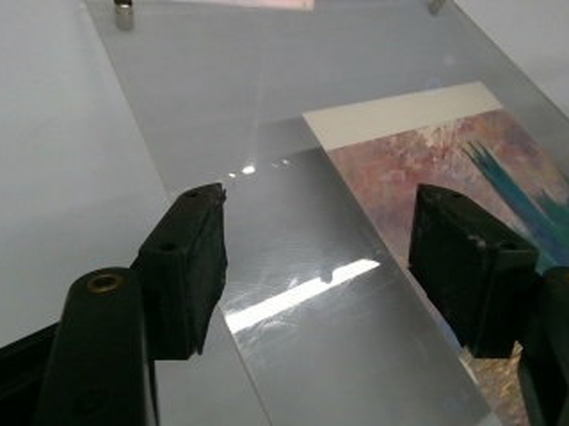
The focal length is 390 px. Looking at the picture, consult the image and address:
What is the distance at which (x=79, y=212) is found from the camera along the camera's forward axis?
0.147 metres

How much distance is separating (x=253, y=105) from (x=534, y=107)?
22.4 cm

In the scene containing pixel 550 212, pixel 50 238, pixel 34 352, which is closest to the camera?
pixel 34 352

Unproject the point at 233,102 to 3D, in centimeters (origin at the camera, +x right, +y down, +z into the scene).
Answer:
(-2.5, -5.5, 19.0)

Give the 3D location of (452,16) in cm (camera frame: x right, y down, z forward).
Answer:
(12.8, -15.0, 29.0)

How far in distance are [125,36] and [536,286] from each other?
0.626ft

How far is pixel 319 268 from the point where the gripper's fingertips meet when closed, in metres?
0.063

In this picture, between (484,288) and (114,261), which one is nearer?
(484,288)

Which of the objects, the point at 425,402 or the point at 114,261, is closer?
the point at 114,261

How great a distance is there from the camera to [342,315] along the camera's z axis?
16.9 cm

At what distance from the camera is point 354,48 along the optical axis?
9.32 inches

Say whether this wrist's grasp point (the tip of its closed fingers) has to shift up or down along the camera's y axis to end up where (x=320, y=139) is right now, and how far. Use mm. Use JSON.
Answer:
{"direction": "up", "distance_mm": 39}

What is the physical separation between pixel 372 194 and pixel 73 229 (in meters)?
0.115

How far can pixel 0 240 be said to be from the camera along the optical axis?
0.134m

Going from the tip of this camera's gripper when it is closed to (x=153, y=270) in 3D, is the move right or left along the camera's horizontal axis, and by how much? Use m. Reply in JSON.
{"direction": "left", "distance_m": 0.038}

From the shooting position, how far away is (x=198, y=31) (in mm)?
198

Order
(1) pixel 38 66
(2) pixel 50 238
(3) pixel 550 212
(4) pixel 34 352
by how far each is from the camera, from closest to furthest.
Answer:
(4) pixel 34 352 → (2) pixel 50 238 → (1) pixel 38 66 → (3) pixel 550 212

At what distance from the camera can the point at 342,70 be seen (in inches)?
8.88

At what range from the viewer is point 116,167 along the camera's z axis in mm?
158

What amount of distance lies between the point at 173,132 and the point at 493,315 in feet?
0.473

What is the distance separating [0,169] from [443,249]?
0.501 ft

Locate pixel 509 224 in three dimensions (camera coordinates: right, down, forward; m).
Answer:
(0.101, 0.005, 0.169)

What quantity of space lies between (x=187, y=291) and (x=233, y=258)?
8.4cm

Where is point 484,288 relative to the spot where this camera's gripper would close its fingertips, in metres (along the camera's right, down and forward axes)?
(0.028, 0.008, -0.036)

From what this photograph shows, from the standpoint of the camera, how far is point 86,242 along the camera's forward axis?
5.66 inches

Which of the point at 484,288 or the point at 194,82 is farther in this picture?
the point at 194,82

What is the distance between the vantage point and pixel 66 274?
0.138m
